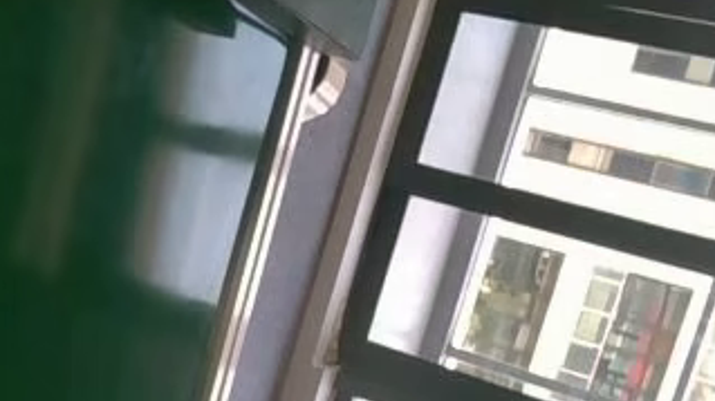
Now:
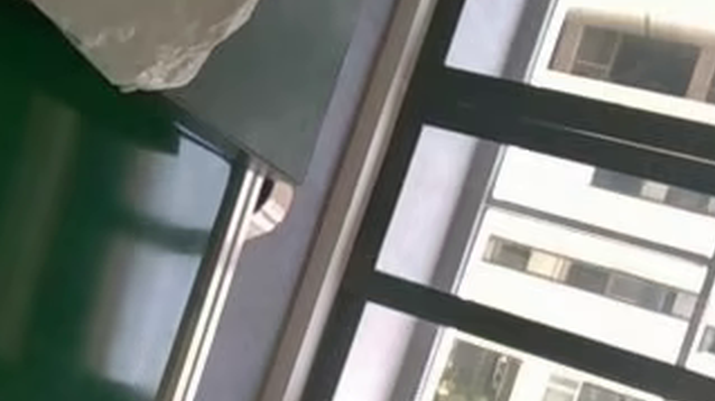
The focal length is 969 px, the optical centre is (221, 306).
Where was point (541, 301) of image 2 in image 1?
[585, 190]
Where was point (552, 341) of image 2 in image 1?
[599, 227]
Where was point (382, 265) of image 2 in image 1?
[424, 158]
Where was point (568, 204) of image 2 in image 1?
[611, 90]
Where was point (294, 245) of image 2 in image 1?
[337, 141]
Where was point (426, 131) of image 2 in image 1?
[465, 18]
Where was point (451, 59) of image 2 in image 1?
out of view
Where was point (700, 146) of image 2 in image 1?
out of view
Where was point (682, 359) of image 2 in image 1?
out of view
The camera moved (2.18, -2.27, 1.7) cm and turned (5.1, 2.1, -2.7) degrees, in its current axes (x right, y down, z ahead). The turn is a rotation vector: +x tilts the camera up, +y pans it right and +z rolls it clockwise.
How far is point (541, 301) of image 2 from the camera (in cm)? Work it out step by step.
In image 1: (585, 190)
Lens distortion: small
Without the rotation = (585, 190) rotated by (-5.1, -2.1, 2.7) degrees = (546, 294)
Parallax in y = 294 - 301 = -7 px, too small to triangulate
Depth by eye ≈ 264.0 cm
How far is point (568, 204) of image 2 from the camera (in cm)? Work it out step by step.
In image 1: (611, 90)
Lens distortion: small
Without the rotation = (611, 90) rotated by (-5.1, -2.1, 2.7) degrees = (572, 198)
Parallax in y = 198 - 204 = -6 px, too small to triangulate
Depth by eye ≈ 265.6 cm
